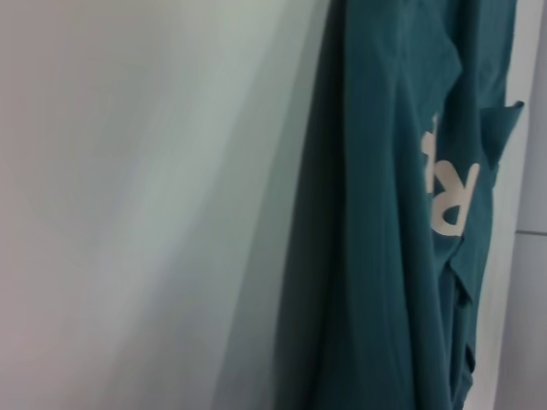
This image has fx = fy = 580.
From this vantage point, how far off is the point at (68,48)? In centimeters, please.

Depth: 12.3 cm.

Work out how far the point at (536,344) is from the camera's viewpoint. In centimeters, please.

88.6 cm, roughly.

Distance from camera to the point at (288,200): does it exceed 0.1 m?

Yes.

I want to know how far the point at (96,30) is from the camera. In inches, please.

The camera is 5.1 in from the point at (96,30).

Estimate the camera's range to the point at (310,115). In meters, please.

Its depth is about 0.227 m.

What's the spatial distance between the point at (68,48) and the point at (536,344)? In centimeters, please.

approx 91.2 cm

